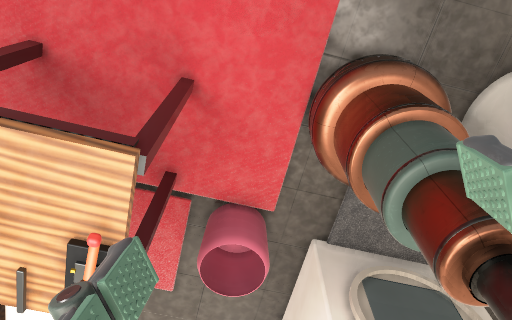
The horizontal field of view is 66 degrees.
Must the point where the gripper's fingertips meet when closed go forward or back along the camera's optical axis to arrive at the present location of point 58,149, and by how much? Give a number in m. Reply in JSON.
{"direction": "forward", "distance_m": 0.665}

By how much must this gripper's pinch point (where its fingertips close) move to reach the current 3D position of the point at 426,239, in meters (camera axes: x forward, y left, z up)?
(0.686, -0.351, -0.147)

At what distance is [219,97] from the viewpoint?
157.8cm

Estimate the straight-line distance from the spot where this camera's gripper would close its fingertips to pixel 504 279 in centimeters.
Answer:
70.6

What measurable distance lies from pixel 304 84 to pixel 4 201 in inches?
42.48

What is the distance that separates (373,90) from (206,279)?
1.018 m

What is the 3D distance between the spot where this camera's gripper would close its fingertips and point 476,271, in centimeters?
72.6

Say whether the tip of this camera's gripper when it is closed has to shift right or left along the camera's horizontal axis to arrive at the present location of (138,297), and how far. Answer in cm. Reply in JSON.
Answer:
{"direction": "left", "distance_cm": 6.5}

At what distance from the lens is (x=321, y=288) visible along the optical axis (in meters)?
1.592

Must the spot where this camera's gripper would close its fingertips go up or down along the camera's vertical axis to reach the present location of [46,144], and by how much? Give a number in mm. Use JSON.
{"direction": "up", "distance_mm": 57}

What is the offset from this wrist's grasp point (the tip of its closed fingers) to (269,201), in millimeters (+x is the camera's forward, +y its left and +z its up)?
(1606, -44, -162)

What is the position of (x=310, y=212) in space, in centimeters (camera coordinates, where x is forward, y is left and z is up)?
(183.2, -25.2, -24.3)

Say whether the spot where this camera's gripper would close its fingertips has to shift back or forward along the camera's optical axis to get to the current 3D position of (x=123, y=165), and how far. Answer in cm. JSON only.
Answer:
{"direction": "forward", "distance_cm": 68.0}

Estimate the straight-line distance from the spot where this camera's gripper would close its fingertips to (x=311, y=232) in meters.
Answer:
1.755

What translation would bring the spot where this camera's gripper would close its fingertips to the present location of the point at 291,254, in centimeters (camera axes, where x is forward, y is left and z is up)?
(176.2, -15.6, -43.6)

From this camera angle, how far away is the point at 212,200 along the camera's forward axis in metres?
1.808

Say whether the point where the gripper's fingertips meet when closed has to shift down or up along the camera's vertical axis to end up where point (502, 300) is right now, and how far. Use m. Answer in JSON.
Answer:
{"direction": "down", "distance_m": 0.218}

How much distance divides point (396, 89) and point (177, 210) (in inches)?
41.74

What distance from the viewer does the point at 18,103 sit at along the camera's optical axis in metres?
1.593

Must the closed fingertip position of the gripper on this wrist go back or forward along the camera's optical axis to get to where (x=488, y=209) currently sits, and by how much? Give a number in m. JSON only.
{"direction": "back", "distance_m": 0.026}
